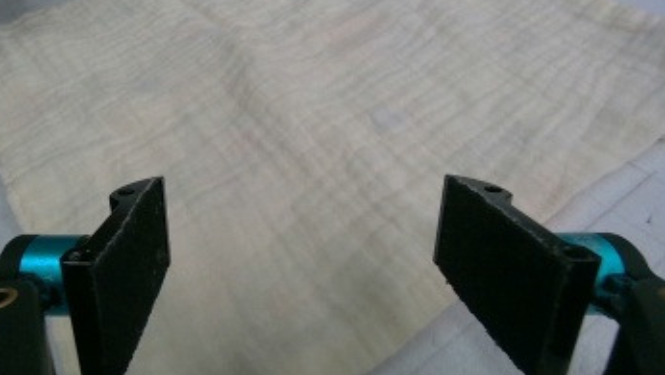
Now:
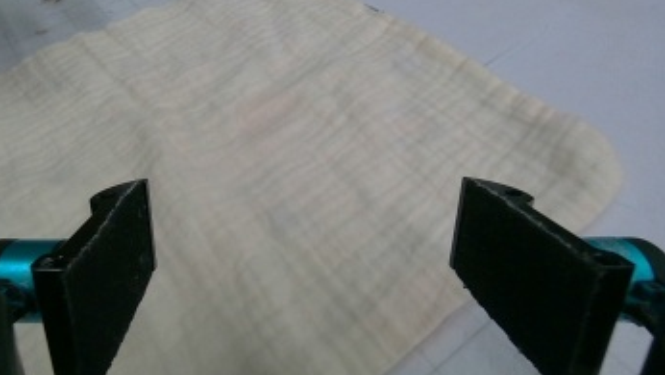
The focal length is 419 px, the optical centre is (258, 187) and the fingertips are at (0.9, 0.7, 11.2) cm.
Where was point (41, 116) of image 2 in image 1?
[116, 36]
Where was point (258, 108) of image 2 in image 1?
[341, 25]
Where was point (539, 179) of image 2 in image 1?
[650, 79]
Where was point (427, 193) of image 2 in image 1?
[531, 93]
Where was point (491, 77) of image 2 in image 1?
out of view
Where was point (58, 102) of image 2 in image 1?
[132, 24]
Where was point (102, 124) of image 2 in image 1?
[182, 41]
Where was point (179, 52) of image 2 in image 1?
out of view
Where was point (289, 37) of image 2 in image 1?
out of view
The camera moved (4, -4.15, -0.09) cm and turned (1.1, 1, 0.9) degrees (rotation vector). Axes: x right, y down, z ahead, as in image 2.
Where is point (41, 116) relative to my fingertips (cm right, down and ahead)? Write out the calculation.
In image 1: (116, 36)
Lens distortion: small
Corrected for the turn = (116, 36) rotated by (-1.1, -1, -0.9) degrees = (106, 46)
Parallax in y = 46 - 116 = -70 px
Pixels from centre = 46 - 187 = -141 px
Depth = (focal length * move down - pixels from centre * move ahead) / parallax = (419 * (-4.15) - (-141) * (-0.09)) / (-70) = (-1738.85 - 12.69) / (-70) = -1751.54 / (-70) = 25.0 cm
Right of the camera ≈ -13.1 cm
Down from the camera ≈ -4.3 cm
Offset = (right, down, depth) - fingertips = (-13.1, -4.3, 25.0) - (0.9, 0.7, 11.2) = (-14.0, -5.0, 13.8) cm
Would the fingertips close on that exact spot? no
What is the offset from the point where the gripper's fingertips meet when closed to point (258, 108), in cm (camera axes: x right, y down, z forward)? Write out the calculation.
In image 1: (341, 25)
Lens distortion: small
Corrected for the turn = (341, 25) rotated by (-1.1, -1, -0.9) degrees = (330, 33)
Parallax in y = 33 - 108 = -75 px
Pixels from centre = 33 - 187 = -154 px
Depth = (focal length * move down - pixels from centre * move ahead) / parallax = (419 * (-4.15) - (-154) * (-0.09)) / (-75) = (-1738.85 - 13.86) / (-75) = -1752.71 / (-75) = 23.4 cm
Right of the camera = (x - centre x) * depth / focal length = (258 - 258) * 23.4 / 419 = 0.0 cm
Down from the camera = (y - centre y) * depth / focal length = (108 - 187) * 23.4 / 419 = -4.4 cm
Offset = (right, down, depth) - fingertips = (0.0, -4.4, 23.4) - (0.9, 0.7, 11.2) = (-0.9, -5.1, 12.2) cm
Would the fingertips close on that exact spot? no
